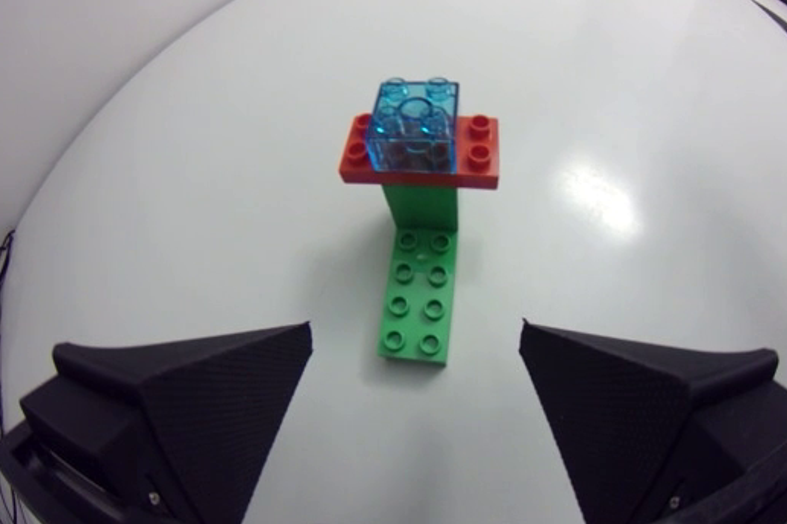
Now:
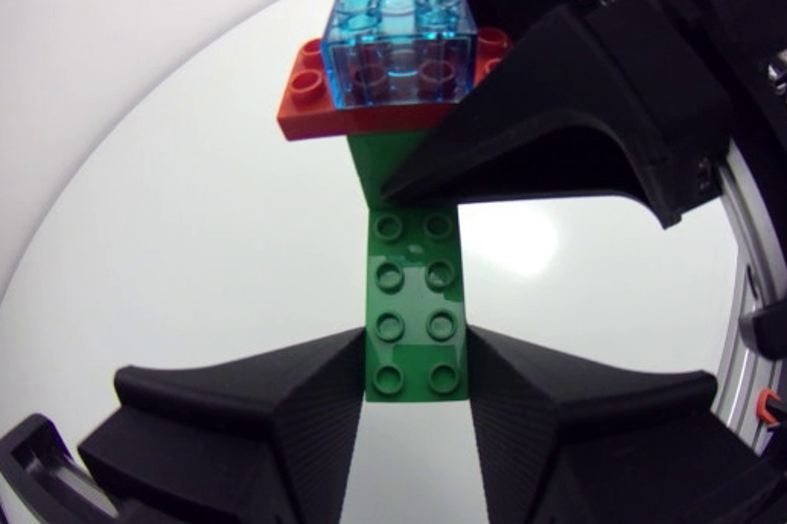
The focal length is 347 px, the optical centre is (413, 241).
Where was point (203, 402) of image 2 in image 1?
on the gripper
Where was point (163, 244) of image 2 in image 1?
[373, 19]
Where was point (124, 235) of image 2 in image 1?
[312, 19]
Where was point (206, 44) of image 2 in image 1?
out of view
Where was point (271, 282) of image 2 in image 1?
[514, 45]
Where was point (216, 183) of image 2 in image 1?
out of view
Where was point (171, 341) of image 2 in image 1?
[381, 77]
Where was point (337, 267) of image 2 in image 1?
[576, 47]
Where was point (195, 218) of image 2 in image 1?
[414, 6]
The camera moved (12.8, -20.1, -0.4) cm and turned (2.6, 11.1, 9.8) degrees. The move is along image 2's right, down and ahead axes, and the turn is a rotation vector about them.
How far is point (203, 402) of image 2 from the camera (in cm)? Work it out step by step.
Same point in image 1: it moves with the camera, so can't triangulate
Depth by eye ≈ 3.3 cm
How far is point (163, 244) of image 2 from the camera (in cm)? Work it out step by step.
Same point in image 1: (373, 19)
Lens distortion: too large to triangulate
Depth by eye ≈ 29.7 cm
